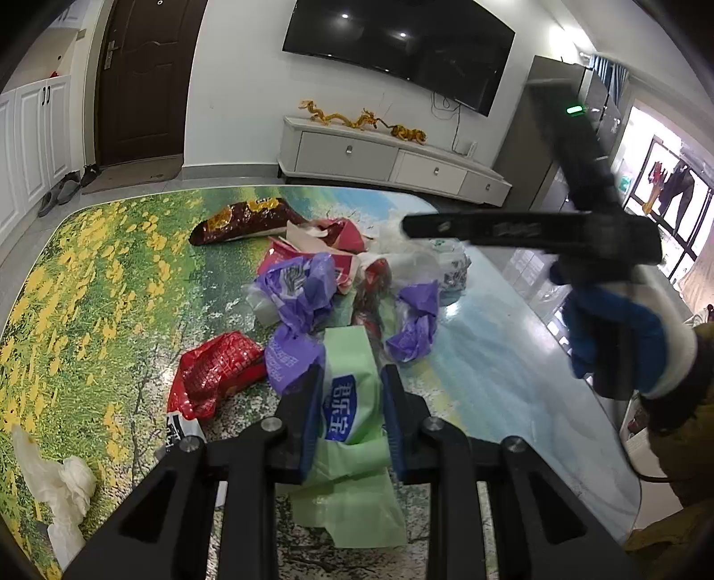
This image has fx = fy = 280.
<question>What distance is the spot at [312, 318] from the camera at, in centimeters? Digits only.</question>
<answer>16.8</answer>
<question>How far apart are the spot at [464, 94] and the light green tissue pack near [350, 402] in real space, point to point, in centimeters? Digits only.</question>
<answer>216.8</answer>
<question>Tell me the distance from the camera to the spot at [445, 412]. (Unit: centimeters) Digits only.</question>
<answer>16.6</answer>
